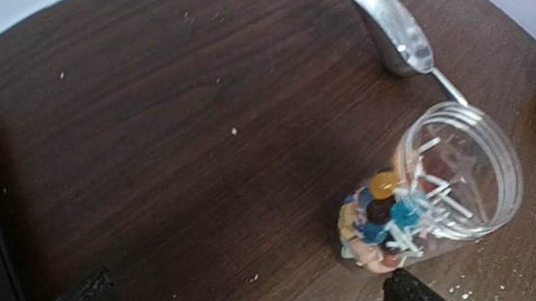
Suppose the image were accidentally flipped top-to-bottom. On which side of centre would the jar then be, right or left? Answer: right
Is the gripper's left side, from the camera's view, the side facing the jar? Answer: no
